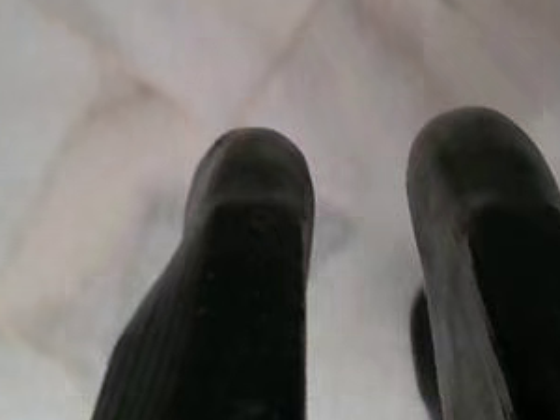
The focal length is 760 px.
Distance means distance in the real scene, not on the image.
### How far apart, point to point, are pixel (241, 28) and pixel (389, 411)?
34.4 cm

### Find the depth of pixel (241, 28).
65.0 cm

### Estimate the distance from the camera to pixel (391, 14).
63.7 cm

